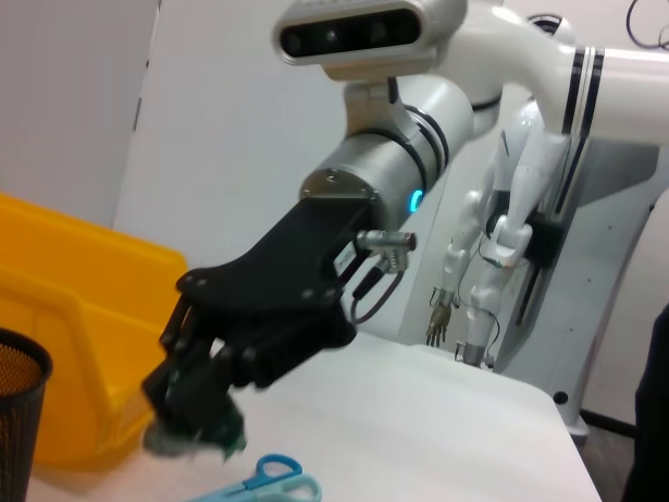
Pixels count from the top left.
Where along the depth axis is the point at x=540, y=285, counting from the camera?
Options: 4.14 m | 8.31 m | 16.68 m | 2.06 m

2.06 m

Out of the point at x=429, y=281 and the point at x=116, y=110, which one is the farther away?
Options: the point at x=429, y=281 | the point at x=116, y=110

the point at x=429, y=281

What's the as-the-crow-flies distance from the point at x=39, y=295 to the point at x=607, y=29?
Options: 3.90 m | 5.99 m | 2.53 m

2.53 m

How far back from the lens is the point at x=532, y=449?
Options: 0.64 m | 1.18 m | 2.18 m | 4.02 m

0.64 m

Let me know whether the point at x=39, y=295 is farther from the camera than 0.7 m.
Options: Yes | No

No

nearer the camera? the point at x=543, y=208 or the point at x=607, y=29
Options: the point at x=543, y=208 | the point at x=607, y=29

the point at x=543, y=208

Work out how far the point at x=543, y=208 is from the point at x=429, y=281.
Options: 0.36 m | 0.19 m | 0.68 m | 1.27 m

0.68 m

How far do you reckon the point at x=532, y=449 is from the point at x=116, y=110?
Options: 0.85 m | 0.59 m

0.59 m

